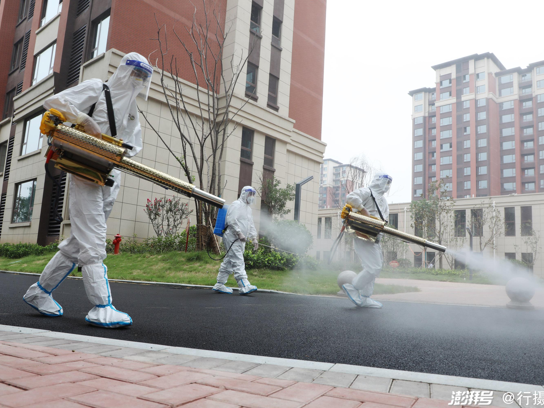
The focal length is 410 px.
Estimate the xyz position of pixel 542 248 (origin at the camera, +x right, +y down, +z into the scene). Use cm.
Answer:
(2221, 365, 3309)

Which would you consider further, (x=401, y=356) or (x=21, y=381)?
(x=401, y=356)

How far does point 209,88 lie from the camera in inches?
680

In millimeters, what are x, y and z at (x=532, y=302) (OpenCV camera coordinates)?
(5628, 2134, 8701)

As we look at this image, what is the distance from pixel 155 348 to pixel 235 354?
56cm

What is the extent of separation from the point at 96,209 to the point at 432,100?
7610cm

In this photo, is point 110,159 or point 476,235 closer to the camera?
point 110,159

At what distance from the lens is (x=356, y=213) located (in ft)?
21.1

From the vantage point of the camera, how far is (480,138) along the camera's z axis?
6320 centimetres

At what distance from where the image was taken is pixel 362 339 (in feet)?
11.7

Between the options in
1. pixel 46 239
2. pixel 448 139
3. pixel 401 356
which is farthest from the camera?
pixel 448 139

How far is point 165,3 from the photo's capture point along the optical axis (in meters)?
17.7

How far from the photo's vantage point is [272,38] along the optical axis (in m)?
21.6

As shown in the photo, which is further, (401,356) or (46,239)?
(46,239)

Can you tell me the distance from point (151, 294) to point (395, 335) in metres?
4.73

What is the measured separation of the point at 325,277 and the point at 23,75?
2122 centimetres

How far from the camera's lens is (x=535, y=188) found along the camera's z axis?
197ft

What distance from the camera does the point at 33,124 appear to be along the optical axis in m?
20.1

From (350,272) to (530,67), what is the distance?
6951cm

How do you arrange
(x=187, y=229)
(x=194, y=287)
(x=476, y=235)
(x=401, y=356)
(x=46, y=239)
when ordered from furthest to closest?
(x=476, y=235)
(x=46, y=239)
(x=187, y=229)
(x=194, y=287)
(x=401, y=356)

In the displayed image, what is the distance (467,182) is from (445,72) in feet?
61.4

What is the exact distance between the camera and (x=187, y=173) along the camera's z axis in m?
12.0

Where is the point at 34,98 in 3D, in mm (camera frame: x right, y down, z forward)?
(-11137, -4973, 19563)
